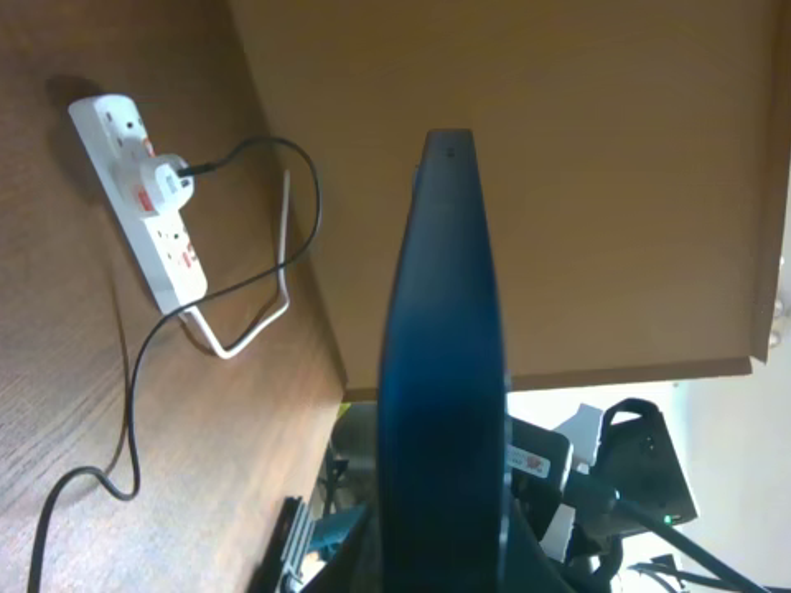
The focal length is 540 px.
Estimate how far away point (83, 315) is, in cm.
43.3
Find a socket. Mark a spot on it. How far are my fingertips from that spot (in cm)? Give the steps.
Where the fingertips would meet: at (450, 486), depth ≈ 9.5 cm
Socket: at (109, 122), depth ≈ 45.7 cm
Forward = object depth - fingertip depth = 45.7 - 9.5 = 36.2 cm
Right of the fingertips ≈ -29.8 cm
Down from the fingertips ≈ -18.5 cm
Straight-line distance = √(forward² + right² + down²) = √(36.2² + (-29.8)² + (-18.5)²) = 50.4 cm
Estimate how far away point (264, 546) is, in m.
0.67
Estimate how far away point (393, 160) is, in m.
0.87
